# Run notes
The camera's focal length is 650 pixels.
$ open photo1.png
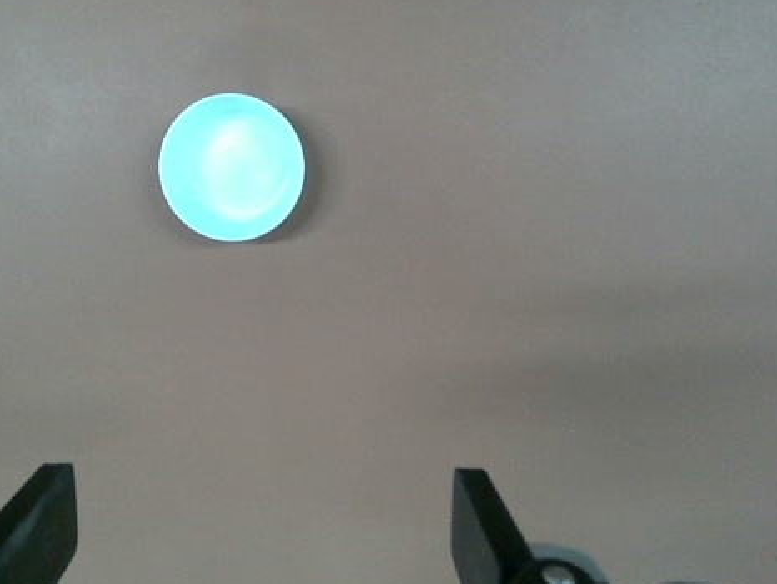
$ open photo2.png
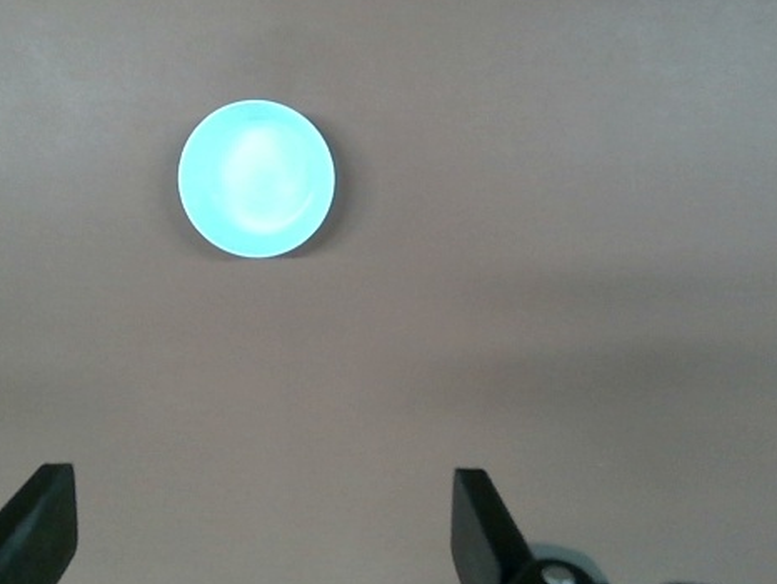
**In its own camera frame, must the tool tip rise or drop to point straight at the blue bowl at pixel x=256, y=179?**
It's up.

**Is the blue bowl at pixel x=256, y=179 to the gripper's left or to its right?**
From what I can see, left.

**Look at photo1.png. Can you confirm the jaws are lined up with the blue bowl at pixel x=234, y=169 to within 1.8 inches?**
no

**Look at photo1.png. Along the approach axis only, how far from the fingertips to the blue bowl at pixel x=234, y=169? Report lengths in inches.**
It's 16.3 inches.

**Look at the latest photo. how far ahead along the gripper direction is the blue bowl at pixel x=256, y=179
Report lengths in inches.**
15.0 inches ahead.

